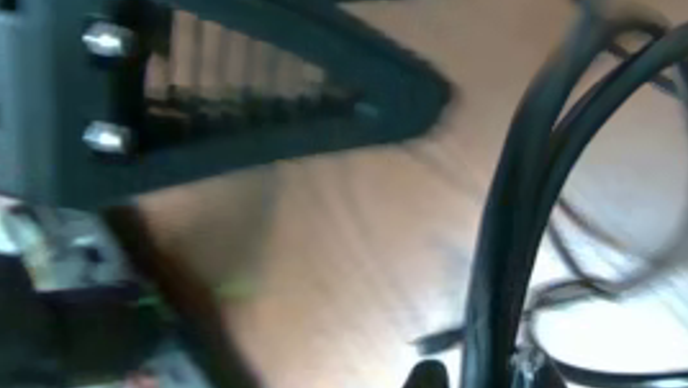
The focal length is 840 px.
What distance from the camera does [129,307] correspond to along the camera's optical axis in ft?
1.865

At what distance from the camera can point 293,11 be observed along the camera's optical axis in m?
0.151

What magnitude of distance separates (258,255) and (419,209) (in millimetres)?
128

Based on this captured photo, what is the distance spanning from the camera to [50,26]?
0.479ft

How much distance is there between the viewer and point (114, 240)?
61.4cm

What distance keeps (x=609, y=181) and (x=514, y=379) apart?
35.0 centimetres

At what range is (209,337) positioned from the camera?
1.920 ft

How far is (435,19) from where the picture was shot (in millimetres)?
486

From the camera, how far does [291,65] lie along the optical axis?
0.167m

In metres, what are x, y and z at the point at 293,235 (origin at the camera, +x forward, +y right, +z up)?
(0.544, -0.029, -0.025)

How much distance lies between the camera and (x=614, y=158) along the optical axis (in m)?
0.413

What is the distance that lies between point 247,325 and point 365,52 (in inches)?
16.85

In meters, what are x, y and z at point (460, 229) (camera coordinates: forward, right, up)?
(0.467, 0.067, -0.020)

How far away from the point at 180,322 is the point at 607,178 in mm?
309

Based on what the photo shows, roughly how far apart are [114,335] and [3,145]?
0.406 meters

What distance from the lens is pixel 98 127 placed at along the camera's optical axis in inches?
6.37

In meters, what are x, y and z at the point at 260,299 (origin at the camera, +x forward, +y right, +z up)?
(0.558, -0.051, -0.067)
